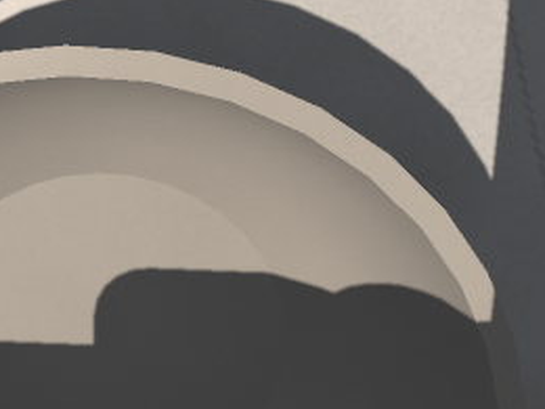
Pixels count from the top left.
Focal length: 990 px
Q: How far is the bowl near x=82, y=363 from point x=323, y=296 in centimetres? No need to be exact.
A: Approximately 4 centimeters.
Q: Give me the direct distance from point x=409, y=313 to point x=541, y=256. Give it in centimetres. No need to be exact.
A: Approximately 3 centimeters.
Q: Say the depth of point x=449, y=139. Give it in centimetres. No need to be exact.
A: Approximately 14 centimeters.
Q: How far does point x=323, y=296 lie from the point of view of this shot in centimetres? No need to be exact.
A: Approximately 13 centimeters.
